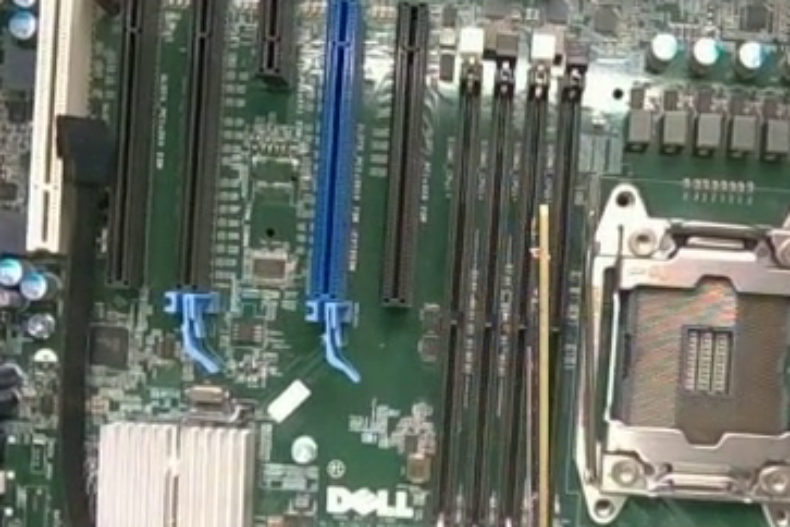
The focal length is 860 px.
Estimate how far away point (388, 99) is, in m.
0.26
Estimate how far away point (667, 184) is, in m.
0.26
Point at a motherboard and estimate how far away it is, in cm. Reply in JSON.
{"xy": [349, 70], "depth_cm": 25.3}
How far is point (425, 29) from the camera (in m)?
0.26
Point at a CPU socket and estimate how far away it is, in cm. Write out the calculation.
Pixel: (706, 353)
Edges: (696, 499), (714, 223)
Apparent span = √((714 − 696)² + (499 − 223)²) = 277 px
True span ≈ 8.4 cm
Distance = focal length × true span / apparent span = 860 × 8.4 / 277 = 26.1 cm
